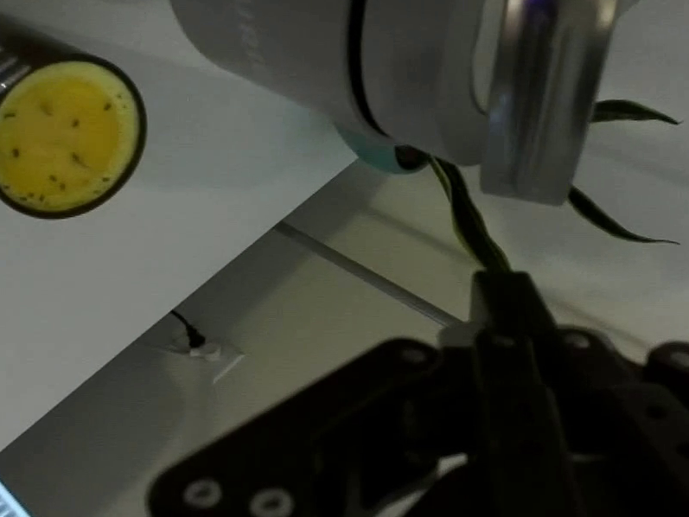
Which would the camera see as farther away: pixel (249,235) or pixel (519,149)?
Pixel (249,235).

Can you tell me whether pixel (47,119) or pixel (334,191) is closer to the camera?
Pixel (47,119).

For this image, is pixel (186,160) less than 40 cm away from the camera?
Nope.

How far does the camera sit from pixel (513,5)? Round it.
15 cm.

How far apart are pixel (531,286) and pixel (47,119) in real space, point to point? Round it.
28 cm.

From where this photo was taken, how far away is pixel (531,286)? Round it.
16 cm.

